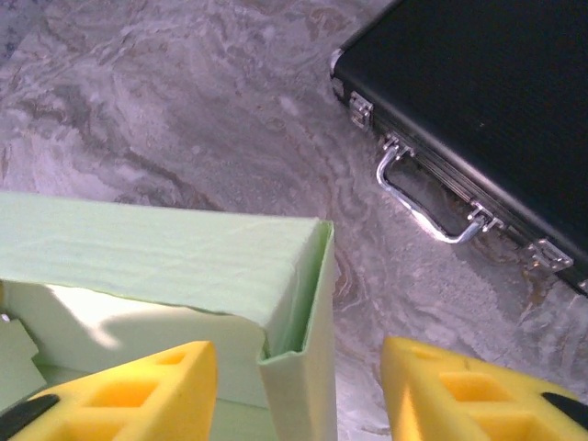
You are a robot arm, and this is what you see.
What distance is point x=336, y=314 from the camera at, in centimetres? 31.8cm.
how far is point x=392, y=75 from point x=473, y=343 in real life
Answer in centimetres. 23.3cm.
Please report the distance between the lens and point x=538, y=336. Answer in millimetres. 282mm.
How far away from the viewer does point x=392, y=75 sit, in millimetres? 307mm.
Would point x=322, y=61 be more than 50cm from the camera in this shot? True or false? False.
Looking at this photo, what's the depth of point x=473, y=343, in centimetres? 29.0cm.
